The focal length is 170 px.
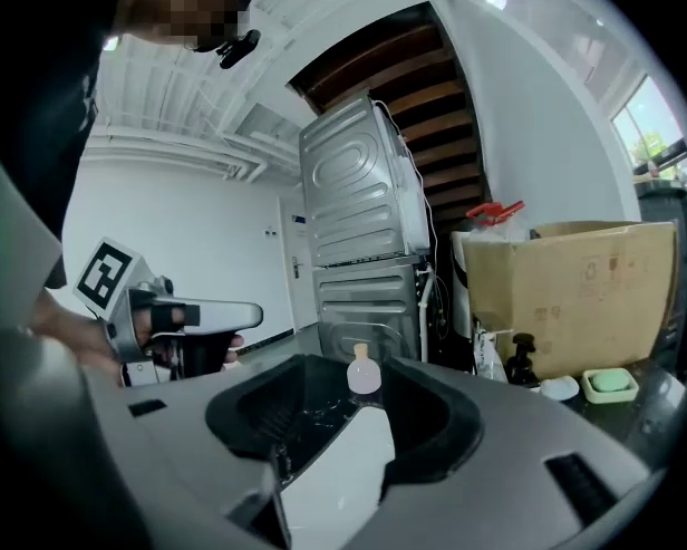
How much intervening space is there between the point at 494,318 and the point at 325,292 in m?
0.682

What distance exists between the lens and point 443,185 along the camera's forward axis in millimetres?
1556

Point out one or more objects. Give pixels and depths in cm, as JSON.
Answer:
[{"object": "bottle", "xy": [365, 373], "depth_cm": 34.8}]

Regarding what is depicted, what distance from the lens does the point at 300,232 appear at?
103.25 inches

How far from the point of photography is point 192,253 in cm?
141.9

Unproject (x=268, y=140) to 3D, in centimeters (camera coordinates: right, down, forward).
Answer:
(-78.5, -142.2, 140.0)

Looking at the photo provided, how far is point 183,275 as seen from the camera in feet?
4.389

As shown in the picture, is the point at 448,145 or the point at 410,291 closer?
the point at 410,291

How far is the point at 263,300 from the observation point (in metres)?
2.050

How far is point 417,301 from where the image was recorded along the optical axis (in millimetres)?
585

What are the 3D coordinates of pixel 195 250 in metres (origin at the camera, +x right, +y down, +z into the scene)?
(-1.581, -0.262, 1.448)

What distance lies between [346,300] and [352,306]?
41 millimetres

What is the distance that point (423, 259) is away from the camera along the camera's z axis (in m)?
0.626

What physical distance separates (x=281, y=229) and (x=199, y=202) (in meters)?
1.148

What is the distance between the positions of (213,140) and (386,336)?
241.1 cm

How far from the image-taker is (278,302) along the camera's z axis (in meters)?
2.215

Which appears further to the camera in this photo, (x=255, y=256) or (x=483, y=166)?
(x=255, y=256)

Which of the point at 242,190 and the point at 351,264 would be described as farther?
the point at 242,190
